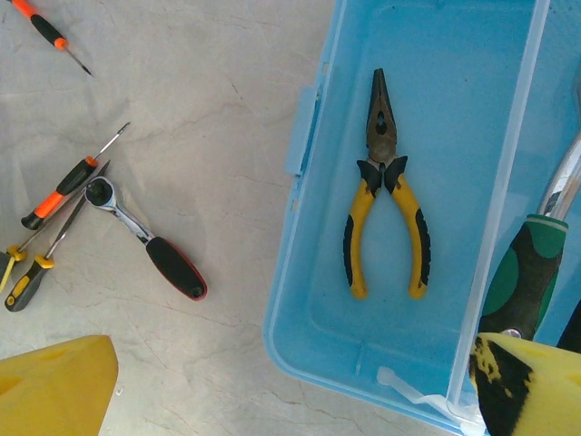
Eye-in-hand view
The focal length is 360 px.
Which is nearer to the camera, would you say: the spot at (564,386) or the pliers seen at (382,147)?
spot at (564,386)

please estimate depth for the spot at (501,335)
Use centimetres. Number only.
8.6

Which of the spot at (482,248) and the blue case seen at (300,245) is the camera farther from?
blue case seen at (300,245)

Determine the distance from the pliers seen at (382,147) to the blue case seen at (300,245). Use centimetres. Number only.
9.2

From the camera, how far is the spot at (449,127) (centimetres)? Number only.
24.4

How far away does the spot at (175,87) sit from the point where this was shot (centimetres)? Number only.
31.3

